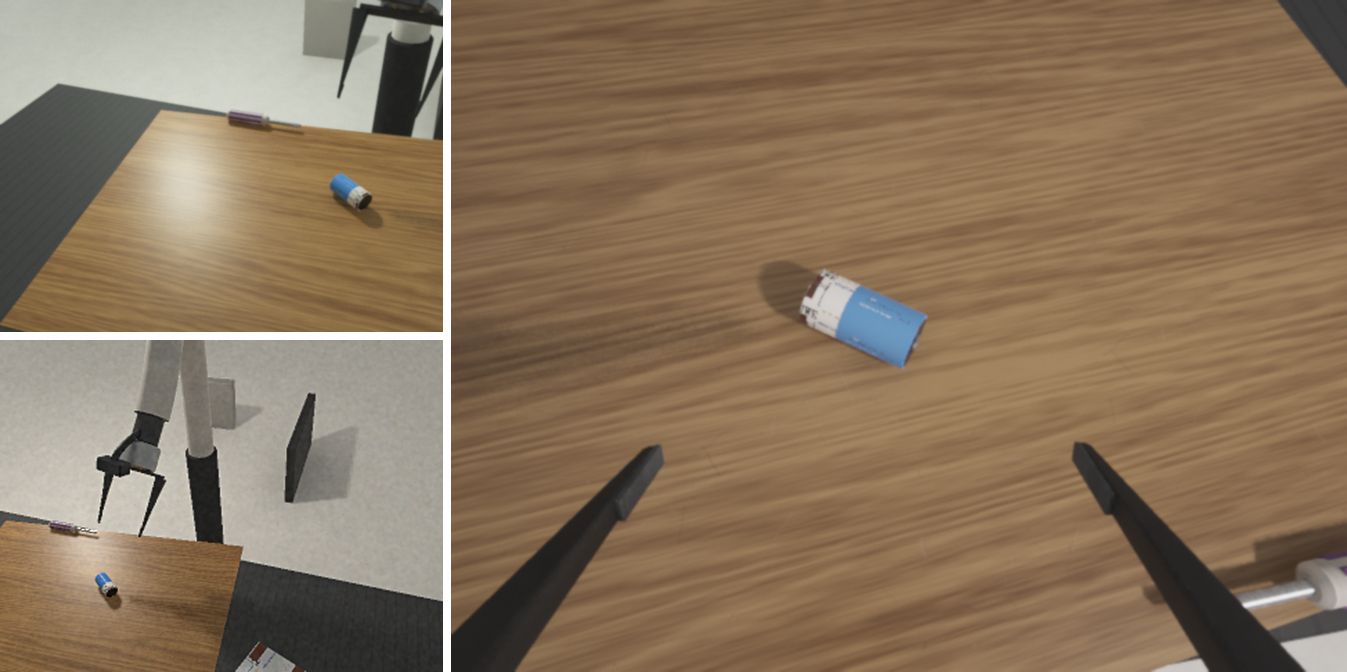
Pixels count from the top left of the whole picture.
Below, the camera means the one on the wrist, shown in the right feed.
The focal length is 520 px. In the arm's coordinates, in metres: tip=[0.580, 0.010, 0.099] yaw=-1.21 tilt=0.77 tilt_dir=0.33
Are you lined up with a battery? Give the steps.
Battery: at (863, 318)
Spot straight below the gripper: (867, 496)
Offset right in the picture ≈ -0.003 m
Offset up in the picture ≈ 0.069 m
Picture right, in the arm's axes = (cos(yaw), sin(yaw)) = (cos(-1.21), sin(-1.21)) = (0.353, -0.936)
Picture up, in the arm's axes = (-sin(yaw), cos(yaw)) = (0.936, 0.353)
Move = offset right × picture right + offset up × picture up = -0.003 × (0.353, -0.936) + 0.069 × (0.936, 0.353) = (0.064, 0.027) m
New position = tip + move = (0.580, 0.010) + (0.064, 0.027) = (0.644, 0.037) m
Distance to move = √(0.064² + 0.027²) = 0.069 m
Lined up (within 0.02 m)? 0.069 ≥ 0.02, so no
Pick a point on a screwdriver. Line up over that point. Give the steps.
Screwdriver: at (1309, 582)
Spot straight below the gripper: (867, 496)
Offset right in the picture ≈ 0.170 m
Offset up in the picture ≈ -0.034 m
Picture right, in the arm's axes = (cos(yaw), sin(yaw)) = (cos(-1.21), sin(-1.21)) = (0.353, -0.936)
Picture up, in the arm's axes = (-sin(yaw), cos(yaw)) = (0.936, 0.353)
Move = offset right × picture right + offset up × picture up = 0.170 × (0.353, -0.936) + (-0.034) × (0.936, 0.353) = (0.028, -0.171) m
New position = tip + move = (0.580, 0.010) + (0.028, -0.171) = (0.608, -0.161) m
Distance to move = √(0.028² + (-0.171)²) = 0.173 m
Already lined up (within 0.02 m)? 0.173 ≥ 0.02, so no
